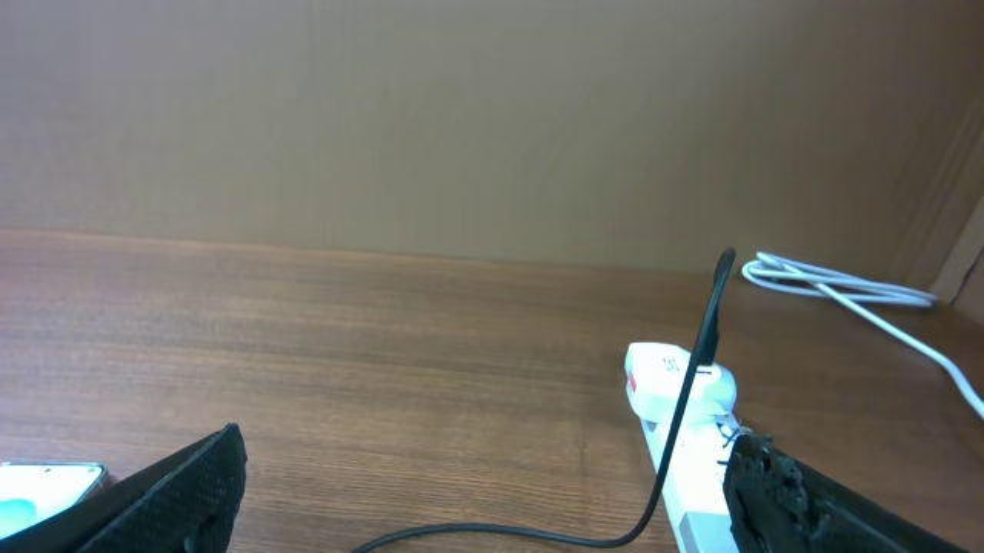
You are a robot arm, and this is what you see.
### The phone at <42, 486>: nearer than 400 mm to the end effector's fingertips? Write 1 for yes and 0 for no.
1

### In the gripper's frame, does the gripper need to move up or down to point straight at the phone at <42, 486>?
down

